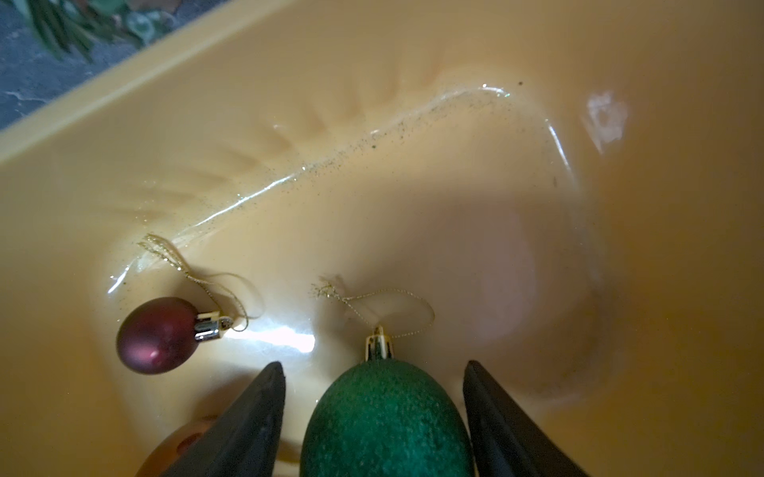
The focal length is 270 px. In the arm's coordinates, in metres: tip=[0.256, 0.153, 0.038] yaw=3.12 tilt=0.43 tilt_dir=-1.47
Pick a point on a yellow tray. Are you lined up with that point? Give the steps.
Yellow tray: at (373, 123)
Where the gripper would land: (378, 384)
Offset right in the image ≈ -0.004 m
Offset up in the image ≈ 0.092 m
Image right, in the arm's axes = (cos(yaw), sin(yaw)) = (cos(3.12), sin(3.12)) = (-1.000, 0.022)
Image up, in the arm's axes = (-sin(yaw), cos(yaw)) = (-0.022, -1.000)
Move = offset right · image right + offset up · image up = -0.004 · (-1.000, 0.022) + 0.092 · (-0.022, -1.000) = (0.002, -0.092) m
Target = tip + move = (0.256, 0.153) + (0.002, -0.092) = (0.258, 0.061) m
Distance to move = √(0.002² + (-0.092)²) = 0.092 m
Lined up (within 0.02 m)? 0.092 ≥ 0.02, so no
